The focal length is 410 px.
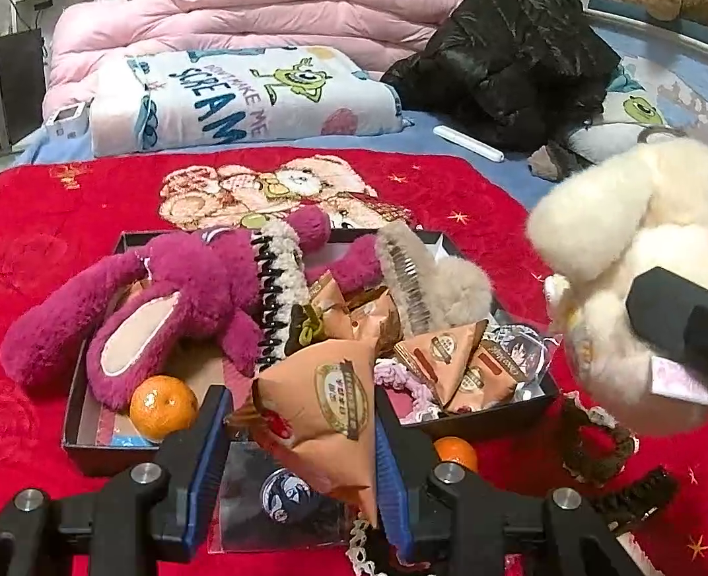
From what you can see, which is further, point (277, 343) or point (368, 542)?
point (277, 343)

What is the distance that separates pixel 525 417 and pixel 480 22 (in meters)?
0.89

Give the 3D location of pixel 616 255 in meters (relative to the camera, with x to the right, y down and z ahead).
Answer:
(0.076, -0.009, 0.098)

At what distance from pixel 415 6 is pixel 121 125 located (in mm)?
807

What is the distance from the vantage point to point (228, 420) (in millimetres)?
102

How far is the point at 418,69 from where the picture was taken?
0.85 meters

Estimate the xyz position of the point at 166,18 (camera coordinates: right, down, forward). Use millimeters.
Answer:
(-461, -711, 800)

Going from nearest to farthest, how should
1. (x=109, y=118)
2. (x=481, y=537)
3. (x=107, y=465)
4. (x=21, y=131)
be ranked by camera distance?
1. (x=481, y=537)
2. (x=107, y=465)
3. (x=109, y=118)
4. (x=21, y=131)

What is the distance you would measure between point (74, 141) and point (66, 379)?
0.59 m

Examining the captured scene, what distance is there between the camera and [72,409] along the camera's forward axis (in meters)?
0.18

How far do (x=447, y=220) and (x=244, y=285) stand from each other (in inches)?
11.98

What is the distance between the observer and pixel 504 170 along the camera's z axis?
2.473 feet

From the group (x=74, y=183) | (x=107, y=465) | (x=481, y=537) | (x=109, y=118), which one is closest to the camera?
(x=481, y=537)

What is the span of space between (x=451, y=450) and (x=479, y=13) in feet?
3.17

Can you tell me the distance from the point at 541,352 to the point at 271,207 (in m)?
0.33

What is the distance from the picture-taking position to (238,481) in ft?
0.61

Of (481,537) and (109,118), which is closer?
(481,537)

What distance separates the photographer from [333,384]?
9.8 centimetres

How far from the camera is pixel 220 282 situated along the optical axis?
10.07 inches

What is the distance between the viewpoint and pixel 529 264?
441 millimetres

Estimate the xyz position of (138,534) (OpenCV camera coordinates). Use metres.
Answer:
(-0.037, 0.045, 0.055)

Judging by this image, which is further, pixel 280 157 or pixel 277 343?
pixel 280 157

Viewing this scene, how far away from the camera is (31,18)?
0.81m
